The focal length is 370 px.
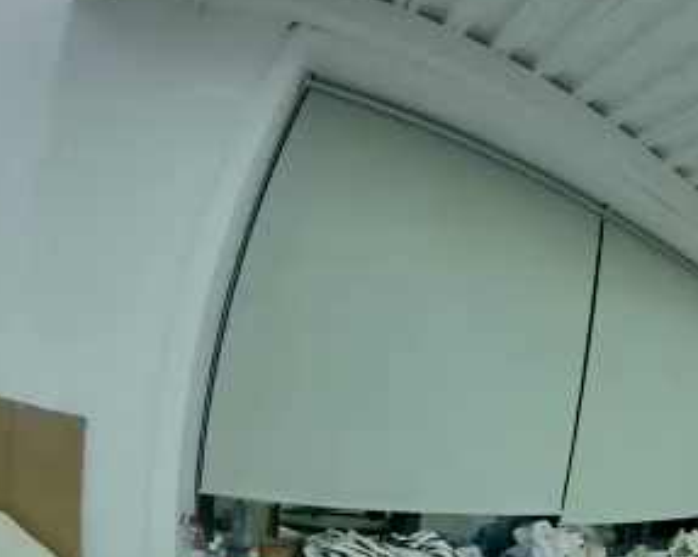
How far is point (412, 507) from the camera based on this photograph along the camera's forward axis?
4.670 feet

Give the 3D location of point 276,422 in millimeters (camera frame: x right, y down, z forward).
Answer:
(-320, 555, 1491)

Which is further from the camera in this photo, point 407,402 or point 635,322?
point 635,322

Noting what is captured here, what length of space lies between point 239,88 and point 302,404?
1312mm

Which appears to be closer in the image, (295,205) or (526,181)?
(295,205)

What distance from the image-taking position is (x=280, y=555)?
1084mm

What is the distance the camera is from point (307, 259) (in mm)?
1679

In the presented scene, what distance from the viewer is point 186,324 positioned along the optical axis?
1.358 metres

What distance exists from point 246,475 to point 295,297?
2.438 ft

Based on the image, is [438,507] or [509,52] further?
[509,52]

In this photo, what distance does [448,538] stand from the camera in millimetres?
1751

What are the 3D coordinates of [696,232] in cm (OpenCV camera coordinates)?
(217.8, -48.4, 176.5)

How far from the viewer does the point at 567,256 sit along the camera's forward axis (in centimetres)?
183.5

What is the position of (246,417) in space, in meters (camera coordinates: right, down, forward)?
(-0.433, 0.525, 1.488)

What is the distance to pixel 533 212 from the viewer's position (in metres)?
1.875

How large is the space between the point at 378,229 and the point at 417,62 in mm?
806

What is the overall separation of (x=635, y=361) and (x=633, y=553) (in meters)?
1.336

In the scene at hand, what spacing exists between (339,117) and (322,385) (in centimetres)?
124.0

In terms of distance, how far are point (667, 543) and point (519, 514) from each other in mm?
1473

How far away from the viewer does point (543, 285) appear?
176.7 cm

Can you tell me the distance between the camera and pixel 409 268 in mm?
1712
